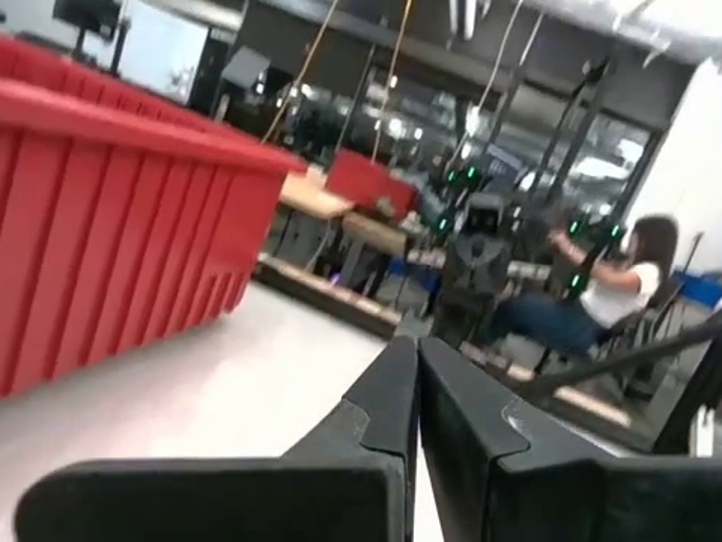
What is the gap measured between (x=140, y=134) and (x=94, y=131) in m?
0.04

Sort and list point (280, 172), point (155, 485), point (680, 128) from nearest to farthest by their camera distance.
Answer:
point (155, 485), point (280, 172), point (680, 128)

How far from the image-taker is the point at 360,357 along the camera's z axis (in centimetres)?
68.7

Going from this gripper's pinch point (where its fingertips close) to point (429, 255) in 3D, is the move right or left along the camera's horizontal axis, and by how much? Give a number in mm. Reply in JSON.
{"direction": "right", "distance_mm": 79}

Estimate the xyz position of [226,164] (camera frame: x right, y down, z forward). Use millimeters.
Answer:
(-126, -99, 458)

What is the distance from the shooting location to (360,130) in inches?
192.28

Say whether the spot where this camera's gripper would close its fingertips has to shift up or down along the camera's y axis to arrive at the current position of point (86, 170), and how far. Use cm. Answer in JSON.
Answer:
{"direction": "up", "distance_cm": 8.4}

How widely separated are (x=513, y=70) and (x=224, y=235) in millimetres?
5144

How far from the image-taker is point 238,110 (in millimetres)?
4801

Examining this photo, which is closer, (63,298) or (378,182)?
(63,298)

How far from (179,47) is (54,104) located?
5422 mm

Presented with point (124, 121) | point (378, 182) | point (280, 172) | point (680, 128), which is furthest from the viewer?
point (680, 128)

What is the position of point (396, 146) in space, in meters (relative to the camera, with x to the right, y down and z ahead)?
(0.355, -1.239, 4.884)

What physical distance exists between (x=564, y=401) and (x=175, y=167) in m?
0.68

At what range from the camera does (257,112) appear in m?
4.80

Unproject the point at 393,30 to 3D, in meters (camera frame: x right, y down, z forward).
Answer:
(0.328, -2.423, 4.925)

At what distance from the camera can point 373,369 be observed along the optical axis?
3.40 inches

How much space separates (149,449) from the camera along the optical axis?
372 mm

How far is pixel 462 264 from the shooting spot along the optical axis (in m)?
0.61

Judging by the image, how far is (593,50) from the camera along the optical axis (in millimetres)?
4900

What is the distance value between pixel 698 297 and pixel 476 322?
164.00 inches

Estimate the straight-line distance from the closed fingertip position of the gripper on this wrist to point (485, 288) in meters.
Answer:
0.50

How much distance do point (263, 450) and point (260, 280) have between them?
1.493 ft

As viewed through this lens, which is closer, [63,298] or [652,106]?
[63,298]

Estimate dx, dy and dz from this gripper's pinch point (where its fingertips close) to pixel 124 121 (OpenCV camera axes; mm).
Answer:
(-160, -114, 197)

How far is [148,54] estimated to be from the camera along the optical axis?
4.95 meters
